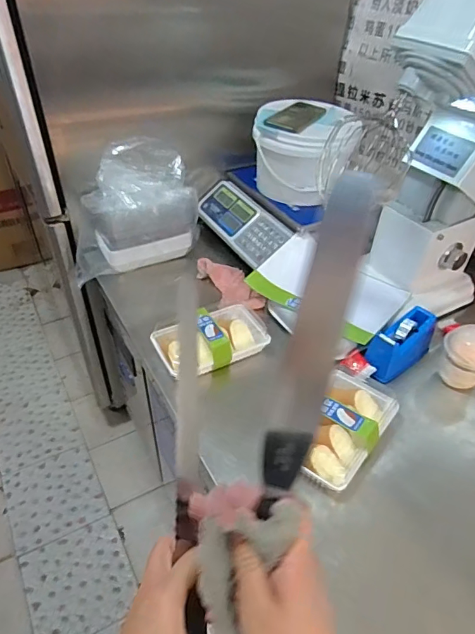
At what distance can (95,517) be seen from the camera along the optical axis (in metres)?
1.367

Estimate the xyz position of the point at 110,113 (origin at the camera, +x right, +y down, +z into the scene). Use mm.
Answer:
(-410, -646, 1454)

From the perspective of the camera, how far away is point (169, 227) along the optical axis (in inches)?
40.29

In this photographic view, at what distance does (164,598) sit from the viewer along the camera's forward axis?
0.284m

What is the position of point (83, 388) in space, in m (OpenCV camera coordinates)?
(-0.623, 0.292, 1.742)

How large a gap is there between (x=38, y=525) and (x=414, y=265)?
129.2 centimetres

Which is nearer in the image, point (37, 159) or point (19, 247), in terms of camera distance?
point (37, 159)

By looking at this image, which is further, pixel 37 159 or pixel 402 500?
pixel 37 159

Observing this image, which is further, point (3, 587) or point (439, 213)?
point (3, 587)

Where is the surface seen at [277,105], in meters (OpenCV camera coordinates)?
(0.084, -0.465, 1.041)

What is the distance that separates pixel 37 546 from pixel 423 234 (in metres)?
1.340

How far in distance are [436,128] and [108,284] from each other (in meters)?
0.726

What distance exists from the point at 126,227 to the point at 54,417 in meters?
1.004

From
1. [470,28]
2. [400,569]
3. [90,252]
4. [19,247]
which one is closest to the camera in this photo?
[400,569]

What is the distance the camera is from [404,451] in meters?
0.716

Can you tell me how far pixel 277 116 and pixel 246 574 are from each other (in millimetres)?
939

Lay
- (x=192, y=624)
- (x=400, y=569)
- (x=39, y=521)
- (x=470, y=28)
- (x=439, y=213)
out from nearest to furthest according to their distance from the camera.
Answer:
(x=192, y=624)
(x=400, y=569)
(x=470, y=28)
(x=439, y=213)
(x=39, y=521)

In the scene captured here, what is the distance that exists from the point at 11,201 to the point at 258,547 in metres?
2.226

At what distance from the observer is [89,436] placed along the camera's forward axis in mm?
1579

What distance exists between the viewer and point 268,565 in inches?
10.82

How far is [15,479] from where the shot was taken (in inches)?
55.94

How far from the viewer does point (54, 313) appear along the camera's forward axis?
6.713ft

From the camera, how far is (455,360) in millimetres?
784
